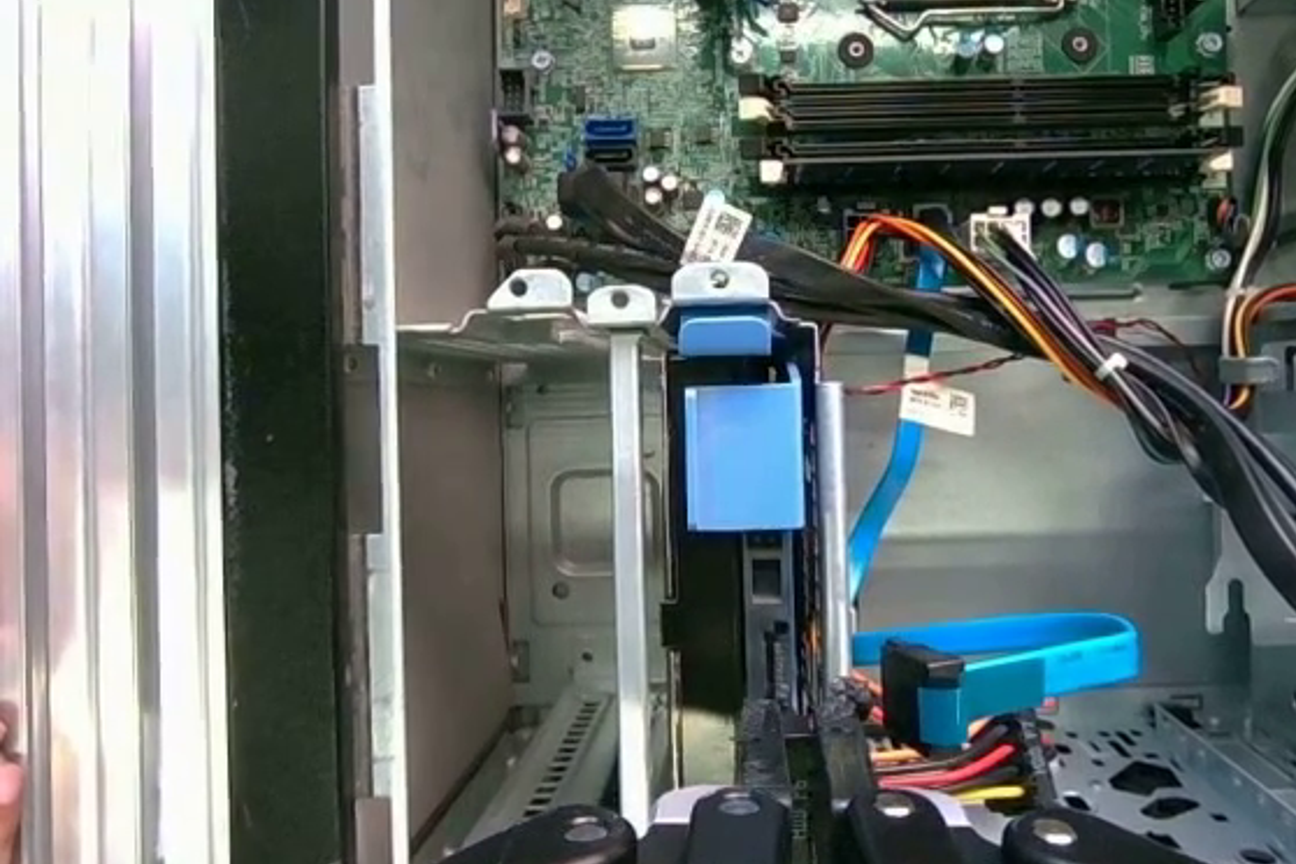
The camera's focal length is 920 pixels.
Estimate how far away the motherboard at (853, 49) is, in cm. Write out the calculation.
True size ~ 24.2 cm
Edge pixels: (498, 49), (1225, 49)
Size in the image = 1225 - 498 = 727 px
Depth = focal length * true size / size in the image = 920 * 24.2 / 727 = 30.6 cm
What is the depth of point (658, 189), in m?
0.301
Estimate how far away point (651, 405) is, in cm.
17.2
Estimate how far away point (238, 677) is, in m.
0.148
